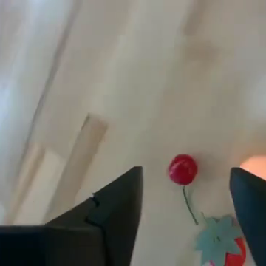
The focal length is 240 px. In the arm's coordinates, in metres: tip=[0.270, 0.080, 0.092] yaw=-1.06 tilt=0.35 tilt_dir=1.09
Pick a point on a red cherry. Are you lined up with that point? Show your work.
Red cherry: at (182, 169)
Spot straight below the gripper: (199, 151)
Gap right in the picture ≈ -0.012 m
Gap up in the picture ≈ -0.012 m
Picture right, in the arm's axes = (cos(yaw), sin(yaw)) = (cos(-1.06), sin(-1.06)) = (0.489, -0.872)
Picture up, in the arm's axes = (-sin(yaw), cos(yaw)) = (0.872, 0.489)
Move = gap right * picture right + gap up * picture up = -0.012 * (0.489, -0.872) + (-0.012) * (0.872, 0.489) = (-0.016, 0.005) m
Goal = tip + move = (0.270, 0.080) + (-0.016, 0.005) = (0.254, 0.085) m
Distance to move = sqrt((-0.016)^2 + 0.005^2) = 0.017 m
Lined up (within 0.02 m)? 0.017 < 0.02, so yes
